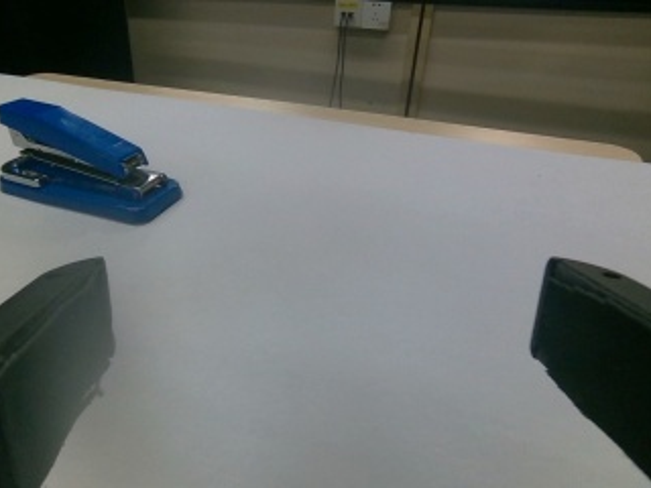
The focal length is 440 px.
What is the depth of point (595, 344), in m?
0.074
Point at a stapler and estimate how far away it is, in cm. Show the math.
Location: (78, 169)
Opposite edges: (76, 210), (95, 127)
Size in the image = √((95 − 76)² + (210 − 127)²) = 85 px
Real size ≈ 5.6 cm
Distance = focal length × real size / size in the image = 440 × 5.6 / 85 = 29.0 cm
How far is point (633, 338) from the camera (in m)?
0.067
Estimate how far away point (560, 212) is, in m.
0.286
